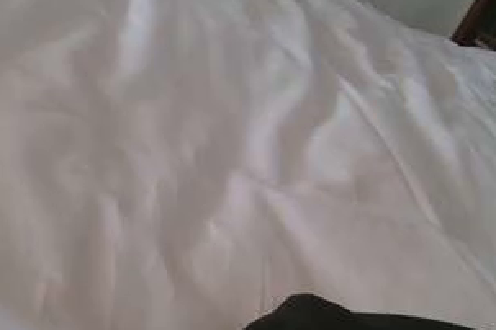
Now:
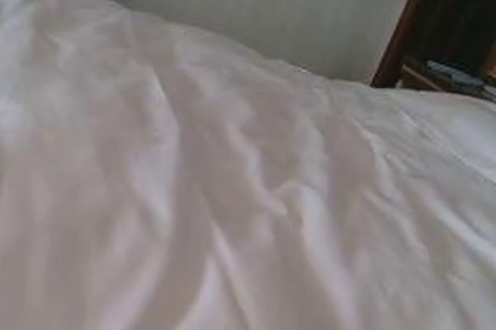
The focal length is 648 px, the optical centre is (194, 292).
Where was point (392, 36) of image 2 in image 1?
[464, 17]
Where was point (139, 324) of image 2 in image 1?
[293, 116]
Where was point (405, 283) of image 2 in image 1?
[492, 153]
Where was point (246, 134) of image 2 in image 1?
[353, 36]
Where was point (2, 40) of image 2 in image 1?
out of view
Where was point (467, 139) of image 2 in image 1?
out of view
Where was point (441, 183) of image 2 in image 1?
out of view
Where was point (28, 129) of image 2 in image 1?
out of view
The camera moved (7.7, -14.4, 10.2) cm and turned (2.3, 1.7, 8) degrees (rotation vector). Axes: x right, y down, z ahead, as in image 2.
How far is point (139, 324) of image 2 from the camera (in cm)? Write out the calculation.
Same point in image 1: (293, 116)
Lens distortion: small
Without the rotation = (293, 116) rotated by (-2.3, -1.7, -8) degrees = (249, 134)
Disparity in y = 134 - 324 = -190 px
Pixels from centre = 134 - 292 = -158 px
Depth = (focal length * move down - pixels from centre * move ahead) / disparity = (648 * (-14.4) - (-158) * 10.2) / (-190) = (-9331.2 - (-1611.6)) / (-190) = -7719.6 / (-190) = 40.6 cm
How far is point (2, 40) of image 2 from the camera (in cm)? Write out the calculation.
Same point in image 1: out of view, so can't triangulate
Depth ≈ 80.1 cm
